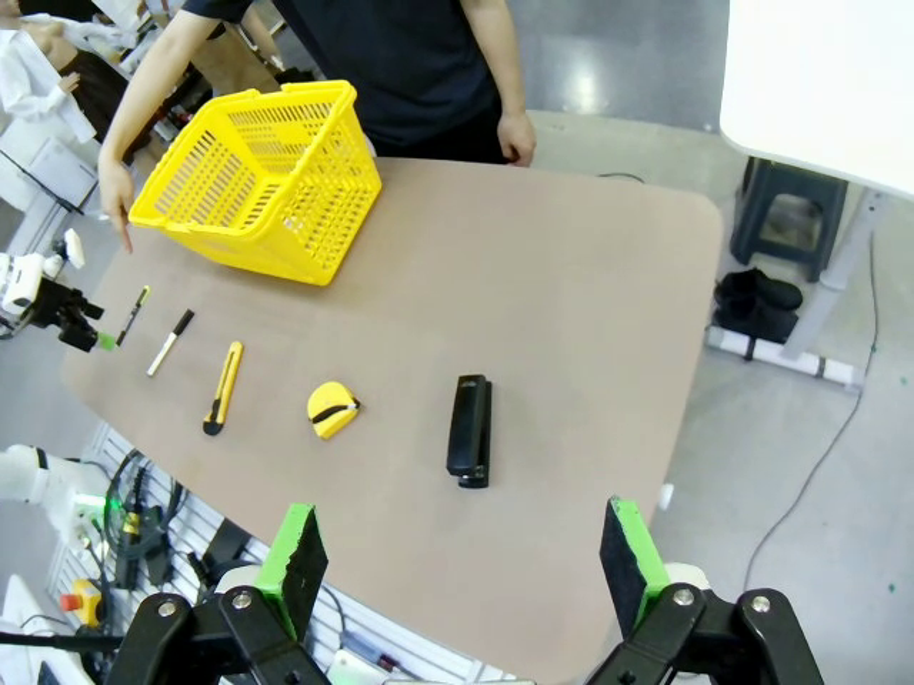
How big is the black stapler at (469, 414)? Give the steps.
Actual size ~ 11.8 cm
Edges: (467, 487), (471, 375)
Size in pixels = sqrt((471 - 467)**2 + (487 - 375)**2) = 112 px
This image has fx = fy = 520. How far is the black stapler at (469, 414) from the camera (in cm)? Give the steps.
Depth = focal length * actual size / size in pixels = 520 * 11.8 / 112 = 54.8 cm
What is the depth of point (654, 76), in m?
1.89
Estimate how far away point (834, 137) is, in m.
0.56
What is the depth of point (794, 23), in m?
0.67
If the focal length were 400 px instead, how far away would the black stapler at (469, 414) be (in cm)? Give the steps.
Depth = focal length * actual size / size in pixels = 400 * 11.8 / 112 = 42.1 cm
